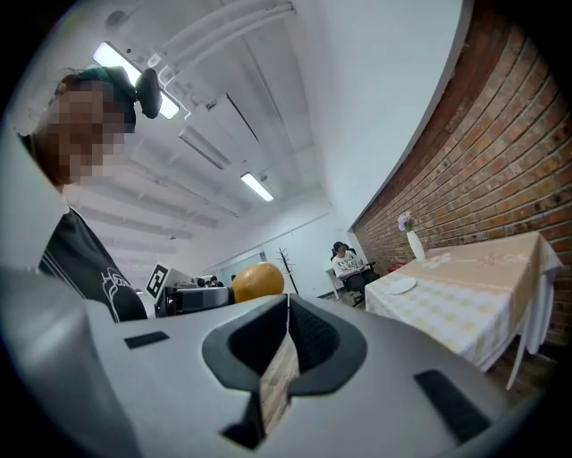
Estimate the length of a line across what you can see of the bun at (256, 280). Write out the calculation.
Real size ≈ 6.8 cm
Edges: (230, 286), (283, 275)
Size in the image = sqrt((283 - 230)^2 + (286 - 275)^2) = 54 px
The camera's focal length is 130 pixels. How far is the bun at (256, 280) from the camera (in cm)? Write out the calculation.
Depth = focal length * real size / size in the image = 130 * 6.8 / 54 = 16.4 cm
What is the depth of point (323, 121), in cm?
151.1
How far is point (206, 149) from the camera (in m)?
1.53
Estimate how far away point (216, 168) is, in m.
2.48
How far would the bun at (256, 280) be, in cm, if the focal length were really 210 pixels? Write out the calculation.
Depth = focal length * real size / size in the image = 210 * 6.8 / 54 = 26.4 cm
